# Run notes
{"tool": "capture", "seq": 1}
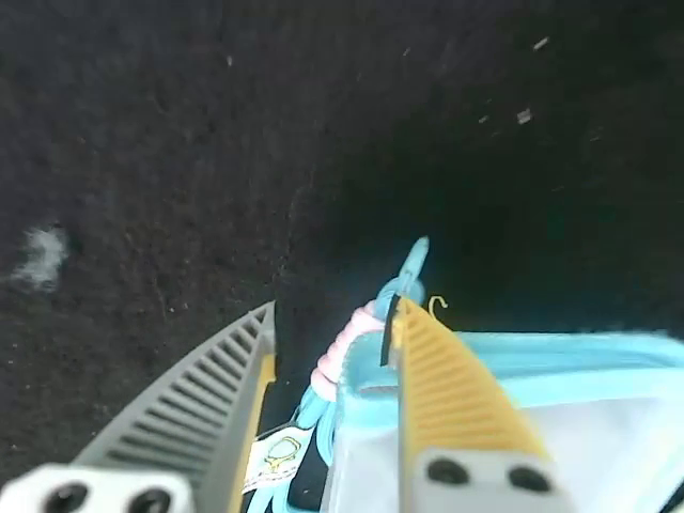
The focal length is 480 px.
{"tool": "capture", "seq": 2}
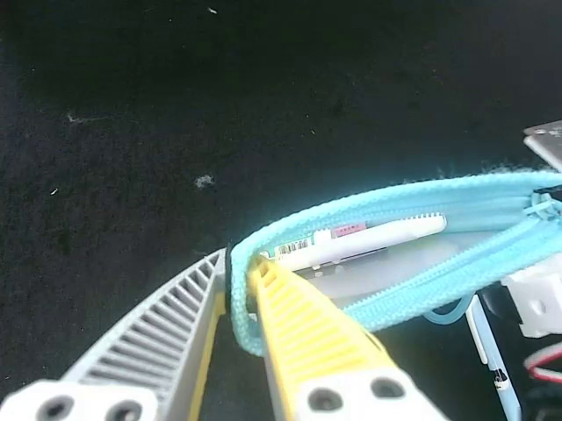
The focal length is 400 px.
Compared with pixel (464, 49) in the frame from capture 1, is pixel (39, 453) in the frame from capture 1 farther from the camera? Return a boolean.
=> True
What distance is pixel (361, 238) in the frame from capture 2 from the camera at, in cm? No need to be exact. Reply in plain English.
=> The z-distance from the camera to pixel (361, 238) in the frame from capture 2 is 17 centimeters.
